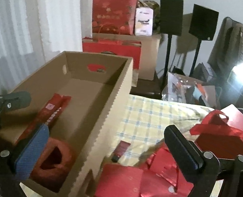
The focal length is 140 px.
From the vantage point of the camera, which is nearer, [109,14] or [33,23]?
[33,23]

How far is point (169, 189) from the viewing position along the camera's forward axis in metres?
0.215

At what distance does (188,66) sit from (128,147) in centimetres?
104.2

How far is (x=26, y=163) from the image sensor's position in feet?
0.214

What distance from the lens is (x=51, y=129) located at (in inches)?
12.29

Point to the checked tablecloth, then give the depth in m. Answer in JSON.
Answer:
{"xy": [144, 115], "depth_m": 0.383}

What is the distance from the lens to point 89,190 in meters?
0.203

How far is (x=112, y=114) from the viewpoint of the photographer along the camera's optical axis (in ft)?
0.841

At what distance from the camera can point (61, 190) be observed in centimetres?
12.5

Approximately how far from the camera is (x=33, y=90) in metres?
0.318

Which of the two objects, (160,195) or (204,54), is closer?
(160,195)

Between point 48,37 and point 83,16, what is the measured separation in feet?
1.157

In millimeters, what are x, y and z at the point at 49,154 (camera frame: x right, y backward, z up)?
(-108, -185, -90)

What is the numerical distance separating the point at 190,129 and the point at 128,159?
16.7 centimetres

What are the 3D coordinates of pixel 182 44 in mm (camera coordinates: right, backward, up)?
(504, -995, 416)

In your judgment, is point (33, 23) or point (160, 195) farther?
point (33, 23)

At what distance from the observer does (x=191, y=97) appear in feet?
2.264

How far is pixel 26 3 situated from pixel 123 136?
1.555 feet
